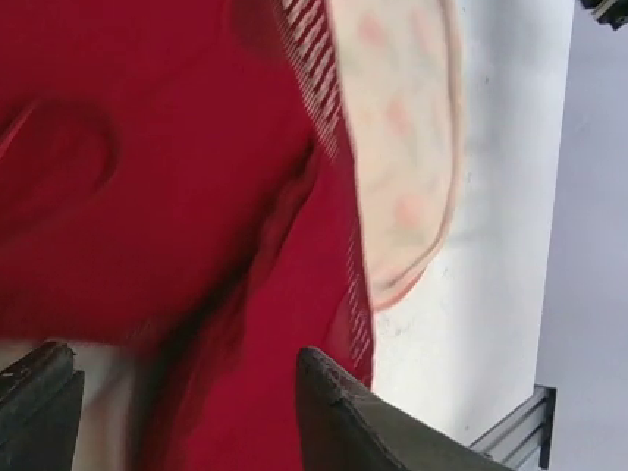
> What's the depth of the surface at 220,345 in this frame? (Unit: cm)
It's roughly 19.9 cm from the lens.
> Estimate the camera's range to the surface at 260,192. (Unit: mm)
About 202 mm from the camera.
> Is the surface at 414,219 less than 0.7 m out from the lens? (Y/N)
Y
